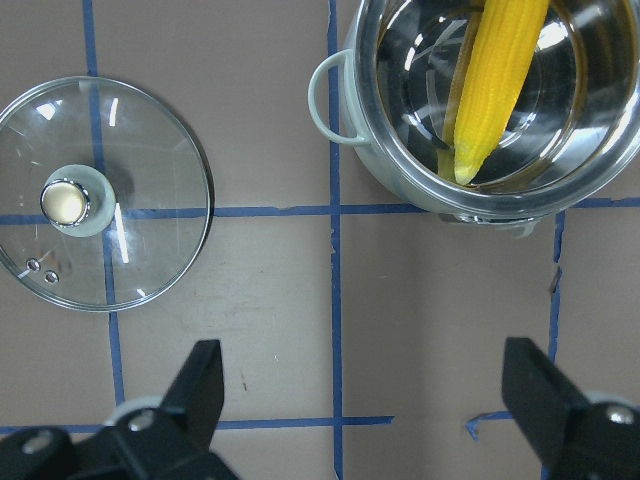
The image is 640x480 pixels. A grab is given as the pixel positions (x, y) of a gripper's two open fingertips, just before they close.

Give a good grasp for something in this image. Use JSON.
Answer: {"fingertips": [[48, 232], [113, 175]]}

